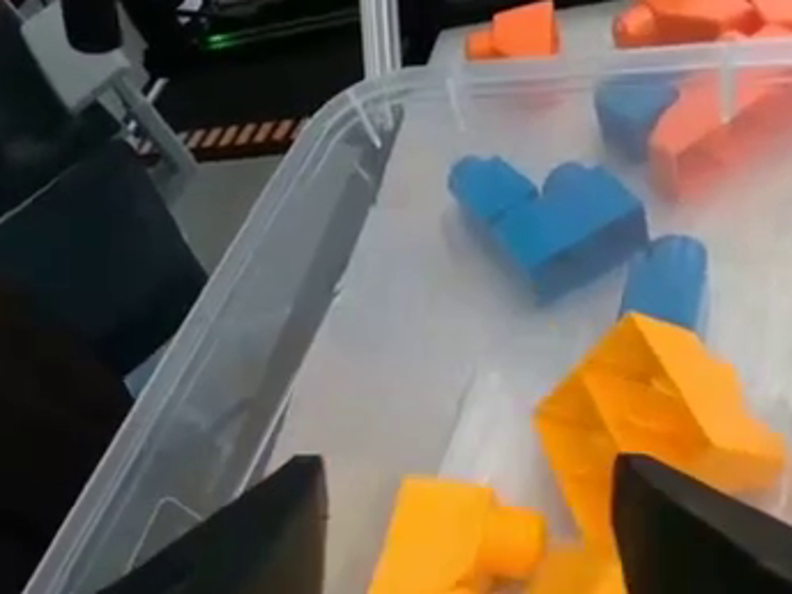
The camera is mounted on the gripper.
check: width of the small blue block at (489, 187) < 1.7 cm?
Nope.
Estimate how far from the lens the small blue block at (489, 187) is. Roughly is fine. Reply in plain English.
Around 40 cm.
